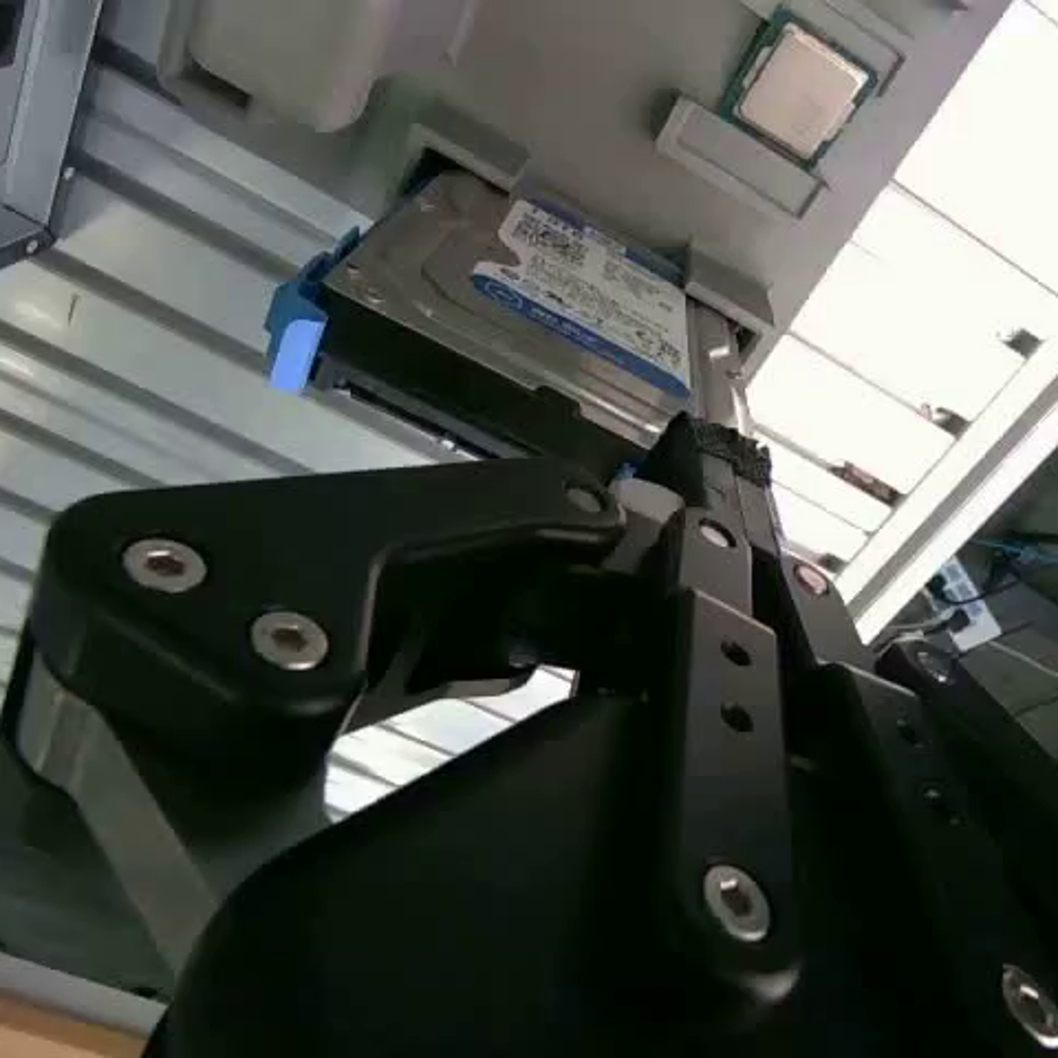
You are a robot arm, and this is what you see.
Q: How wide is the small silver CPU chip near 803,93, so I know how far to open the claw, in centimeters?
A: 4 centimeters
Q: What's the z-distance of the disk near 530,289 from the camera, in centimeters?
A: 21 centimeters
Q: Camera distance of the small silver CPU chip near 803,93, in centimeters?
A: 27 centimeters
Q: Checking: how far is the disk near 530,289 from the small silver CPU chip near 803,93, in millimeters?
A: 122 millimeters
